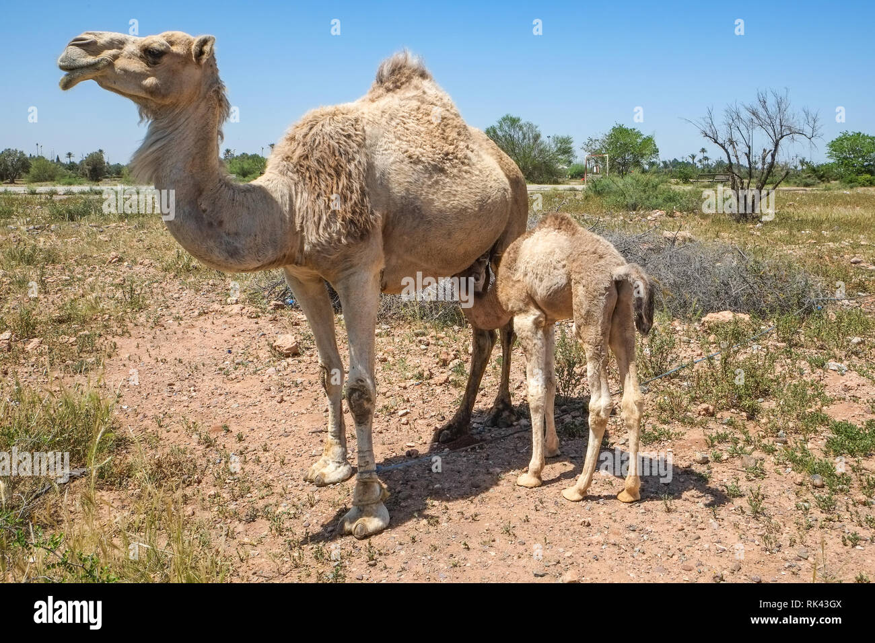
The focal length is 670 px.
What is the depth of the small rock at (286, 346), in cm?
792.6
